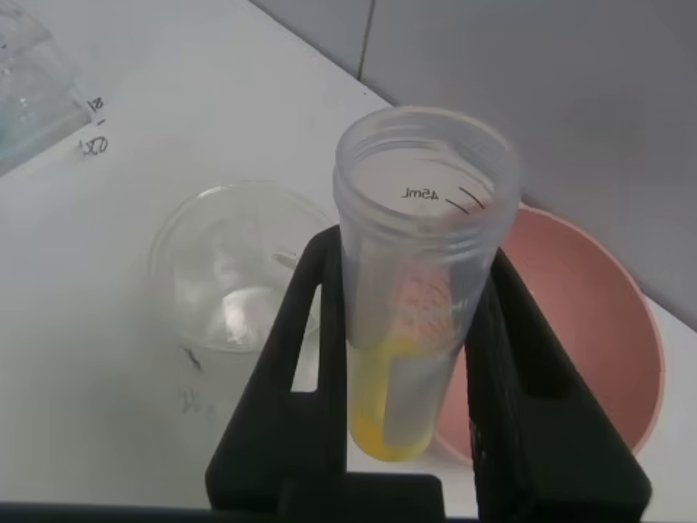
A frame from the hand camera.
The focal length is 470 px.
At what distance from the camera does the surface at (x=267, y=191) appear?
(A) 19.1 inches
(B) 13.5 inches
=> (B) 13.5 inches
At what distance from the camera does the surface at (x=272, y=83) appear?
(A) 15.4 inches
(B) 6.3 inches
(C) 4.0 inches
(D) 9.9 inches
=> (A) 15.4 inches
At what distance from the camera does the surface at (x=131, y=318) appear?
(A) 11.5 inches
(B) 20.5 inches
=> (A) 11.5 inches
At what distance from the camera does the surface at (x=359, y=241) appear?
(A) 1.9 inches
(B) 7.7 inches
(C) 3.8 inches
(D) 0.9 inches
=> (C) 3.8 inches
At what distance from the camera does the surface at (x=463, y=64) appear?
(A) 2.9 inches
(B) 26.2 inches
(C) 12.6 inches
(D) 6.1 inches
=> (C) 12.6 inches
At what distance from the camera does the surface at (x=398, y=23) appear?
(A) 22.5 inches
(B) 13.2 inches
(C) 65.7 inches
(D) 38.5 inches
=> (B) 13.2 inches
